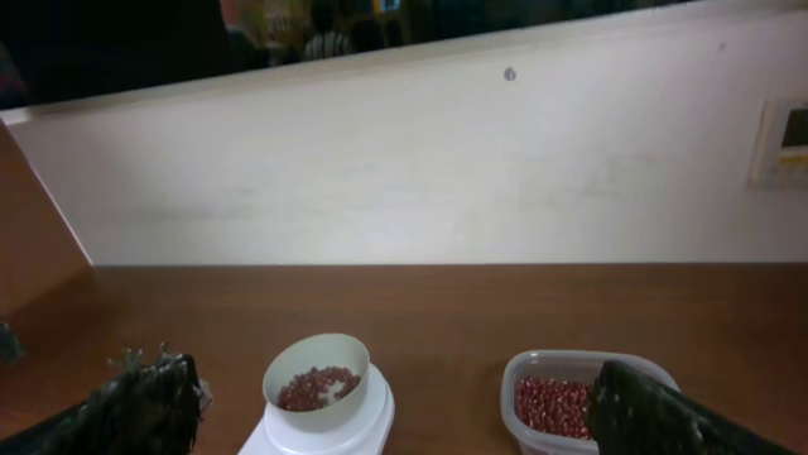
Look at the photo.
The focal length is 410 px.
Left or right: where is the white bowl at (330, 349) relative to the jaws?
left
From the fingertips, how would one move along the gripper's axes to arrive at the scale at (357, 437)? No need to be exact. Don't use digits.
forty-six millimetres left, three hundred seven millimetres down, two hundred twenty-five millimetres forward
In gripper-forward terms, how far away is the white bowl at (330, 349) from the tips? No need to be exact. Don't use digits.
three hundred twenty-seven millimetres
